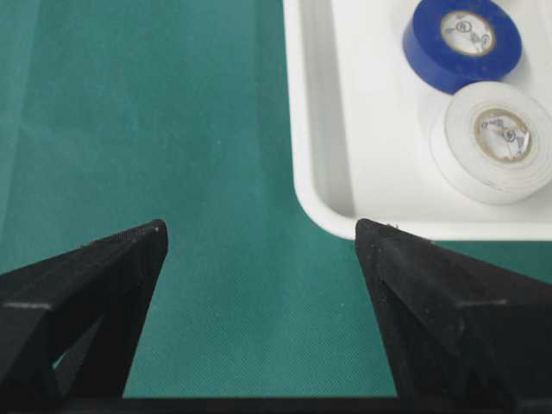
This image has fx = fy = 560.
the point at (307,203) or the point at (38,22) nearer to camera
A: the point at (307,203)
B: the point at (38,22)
A
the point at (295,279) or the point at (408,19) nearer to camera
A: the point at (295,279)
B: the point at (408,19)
A
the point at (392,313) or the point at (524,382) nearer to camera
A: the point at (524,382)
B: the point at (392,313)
A
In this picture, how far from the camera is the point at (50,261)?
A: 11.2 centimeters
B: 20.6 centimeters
A
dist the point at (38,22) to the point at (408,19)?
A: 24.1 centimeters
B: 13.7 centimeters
A
